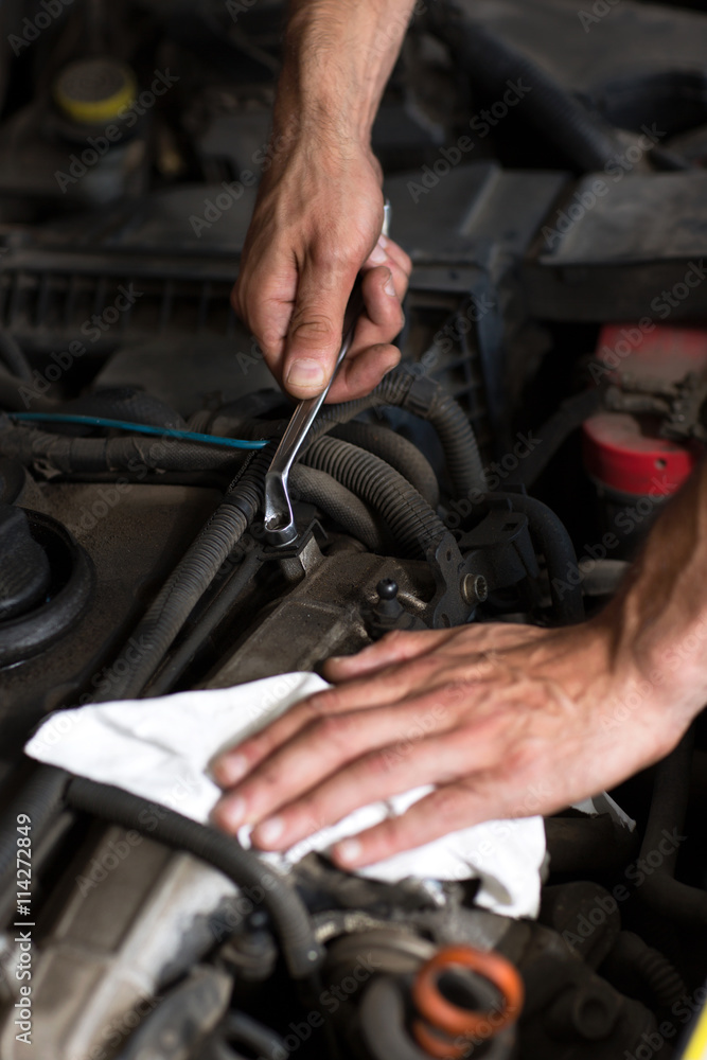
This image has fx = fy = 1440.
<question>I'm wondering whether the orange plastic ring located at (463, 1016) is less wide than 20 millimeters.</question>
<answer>no</answer>
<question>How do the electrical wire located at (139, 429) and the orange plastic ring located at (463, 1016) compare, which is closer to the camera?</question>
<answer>the orange plastic ring</answer>
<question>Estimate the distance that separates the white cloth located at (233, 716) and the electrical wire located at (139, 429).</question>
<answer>225 millimeters</answer>
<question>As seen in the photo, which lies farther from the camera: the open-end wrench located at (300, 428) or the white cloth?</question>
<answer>the open-end wrench</answer>
